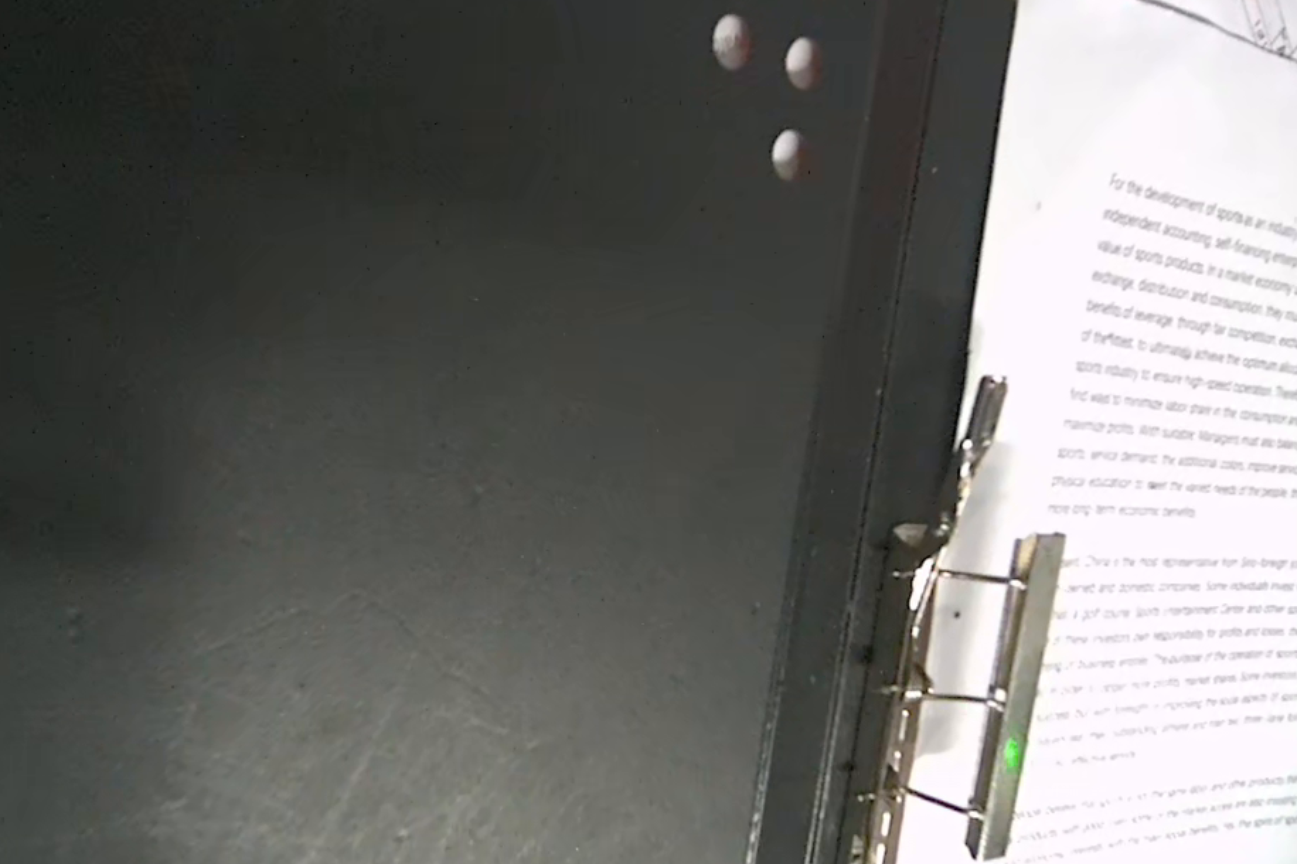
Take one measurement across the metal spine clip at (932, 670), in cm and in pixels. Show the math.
Physical span ≈ 3.4 cm
Edges: (872, 660), (1035, 688)
Apparent span = sqrt((1035 - 872)^2 + (688 - 660)^2) = 165 px
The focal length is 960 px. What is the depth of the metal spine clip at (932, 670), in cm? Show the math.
Distance from the camera = focal length * physical span / apparent span = 960 * 3.4 / 165 = 19.8 cm
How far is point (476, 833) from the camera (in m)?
0.175
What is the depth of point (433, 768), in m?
0.169
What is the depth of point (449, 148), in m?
0.149
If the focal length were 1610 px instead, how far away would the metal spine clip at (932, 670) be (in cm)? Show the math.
Distance from the camera = focal length * physical span / apparent span = 1610 * 3.4 / 165 = 33.2 cm
